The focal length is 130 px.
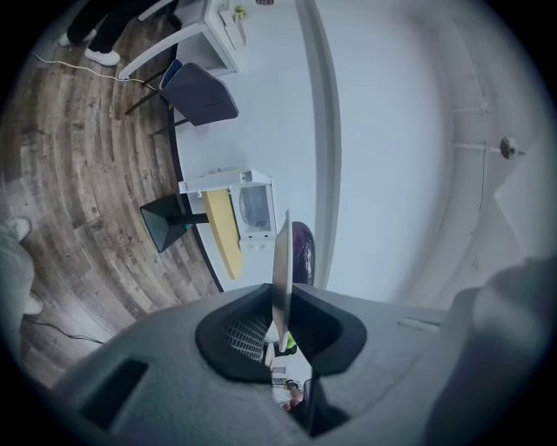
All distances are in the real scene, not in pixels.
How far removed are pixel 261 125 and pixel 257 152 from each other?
225 mm

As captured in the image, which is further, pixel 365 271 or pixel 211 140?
pixel 365 271

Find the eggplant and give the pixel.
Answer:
(301, 252)

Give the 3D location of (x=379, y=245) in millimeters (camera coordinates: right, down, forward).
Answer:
(1028, 245, 1151)

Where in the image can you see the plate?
[279,262]

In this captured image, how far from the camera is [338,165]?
91.5 cm

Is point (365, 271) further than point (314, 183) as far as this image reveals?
Yes

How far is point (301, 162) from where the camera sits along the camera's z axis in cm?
103.0

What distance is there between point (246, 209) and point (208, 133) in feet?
2.580

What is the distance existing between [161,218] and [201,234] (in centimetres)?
51.7

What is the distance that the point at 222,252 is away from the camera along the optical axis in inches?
25.61

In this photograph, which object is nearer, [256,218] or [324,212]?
[256,218]

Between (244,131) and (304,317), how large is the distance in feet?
3.992

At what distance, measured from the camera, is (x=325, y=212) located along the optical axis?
1204 mm

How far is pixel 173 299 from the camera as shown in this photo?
0.932m

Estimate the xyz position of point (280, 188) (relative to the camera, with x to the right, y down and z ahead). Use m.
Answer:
(0.015, -0.288, 1.128)

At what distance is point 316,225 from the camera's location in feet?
4.128

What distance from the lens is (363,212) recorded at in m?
1.020

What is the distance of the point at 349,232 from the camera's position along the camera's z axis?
1100 millimetres
